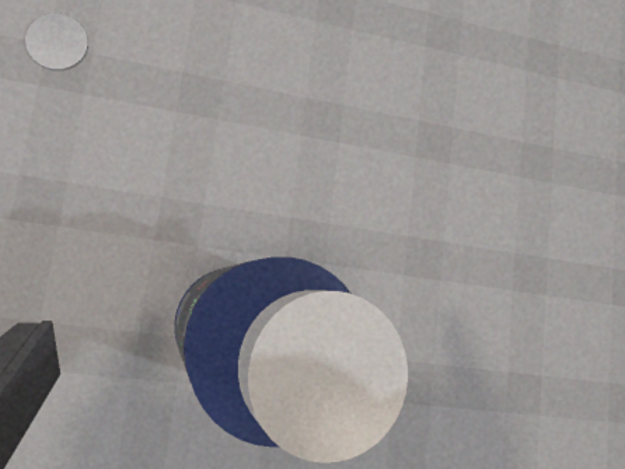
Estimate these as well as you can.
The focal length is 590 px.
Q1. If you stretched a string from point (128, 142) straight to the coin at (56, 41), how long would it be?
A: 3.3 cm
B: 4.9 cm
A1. B

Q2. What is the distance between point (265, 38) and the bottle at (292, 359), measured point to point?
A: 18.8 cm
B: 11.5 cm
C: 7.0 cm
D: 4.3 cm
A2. A

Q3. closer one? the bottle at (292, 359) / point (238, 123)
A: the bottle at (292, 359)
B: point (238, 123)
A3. A

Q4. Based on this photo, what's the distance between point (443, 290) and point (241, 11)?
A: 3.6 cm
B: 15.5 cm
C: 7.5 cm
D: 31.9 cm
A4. B

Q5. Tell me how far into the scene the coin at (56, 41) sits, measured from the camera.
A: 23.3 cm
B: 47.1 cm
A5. A

